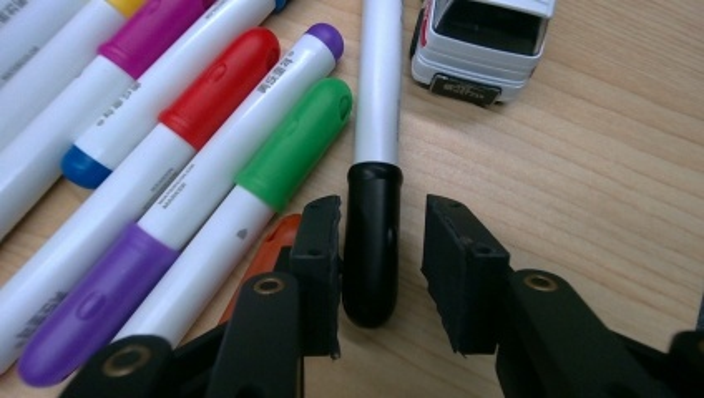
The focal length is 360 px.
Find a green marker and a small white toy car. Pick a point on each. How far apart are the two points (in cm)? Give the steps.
Green marker: pixel (274, 166), depth ≈ 10.9 cm
Small white toy car: pixel (485, 42), depth ≈ 10.8 cm
Difference in the image plane ≈ 7.4 cm
Depth difference = 10.9 - 10.8 = 0.1 cm
Straight-line distance = √(difference in the image plane² + depth difference²) = √(7.4² + 0.1²) = 7.4 cm
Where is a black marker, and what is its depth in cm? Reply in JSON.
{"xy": [374, 166], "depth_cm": 9.2}
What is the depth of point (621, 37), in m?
0.141
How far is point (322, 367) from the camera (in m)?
0.108
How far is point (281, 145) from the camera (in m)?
0.111
